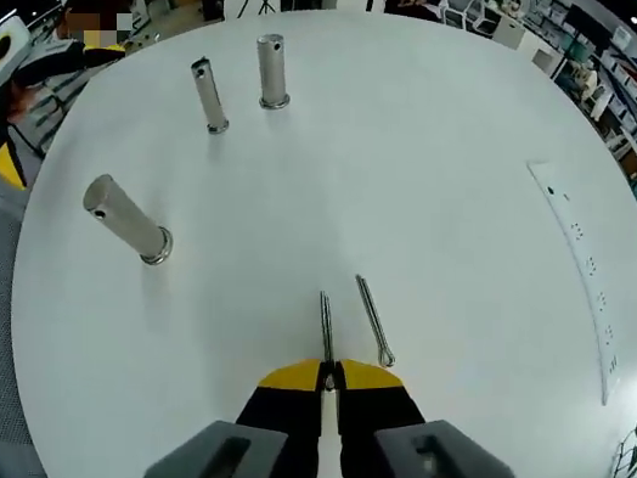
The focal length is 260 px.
Tell me by how much the surface at [409, 69] is farther from the camera than the surface at [314, 148].
a: 1 inch
b: 3 inches
Answer: b: 3 inches
Tell me by how much the surface at [145, 95] is farther from the camera than the spare @ [373, 319].
a: 2 inches
b: 3 inches
Answer: b: 3 inches
Tell me by how much the surface at [314, 71] is farther from the camera than the surface at [500, 363].
a: 17 inches
b: 4 inches
c: 9 inches
d: 33 inches
Answer: b: 4 inches
Tell me by how much the surface at [503, 114] is farther from the camera than the surface at [203, 229].
a: 7 inches
b: 4 inches
Answer: b: 4 inches
The spare @ [373, 319] and the surface at [409, 69]: distance?
a: 36 inches
b: 12 inches
c: 20 inches
Answer: b: 12 inches
Taking depth into account, what's the distance between the surface at [314, 148] and the surface at [145, 95]?
a: 5 inches
b: 9 inches
c: 2 inches
Answer: b: 9 inches
